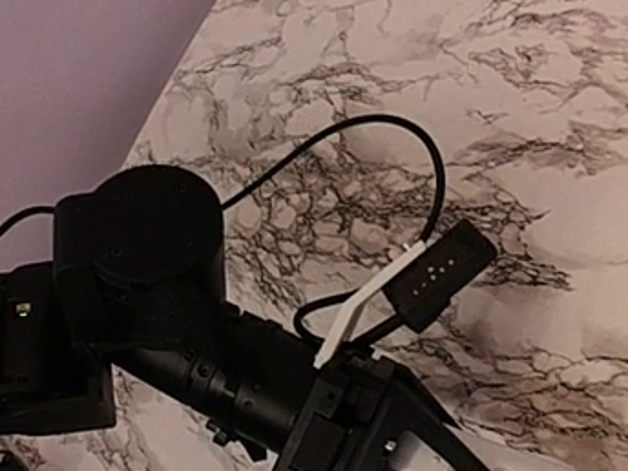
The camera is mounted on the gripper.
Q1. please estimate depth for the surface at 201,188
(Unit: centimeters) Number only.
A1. 25

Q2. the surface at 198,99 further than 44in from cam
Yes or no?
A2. No

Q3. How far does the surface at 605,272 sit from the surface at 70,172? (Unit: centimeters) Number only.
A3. 64

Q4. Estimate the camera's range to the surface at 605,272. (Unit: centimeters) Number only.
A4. 36

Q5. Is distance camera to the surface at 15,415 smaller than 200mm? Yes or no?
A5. No

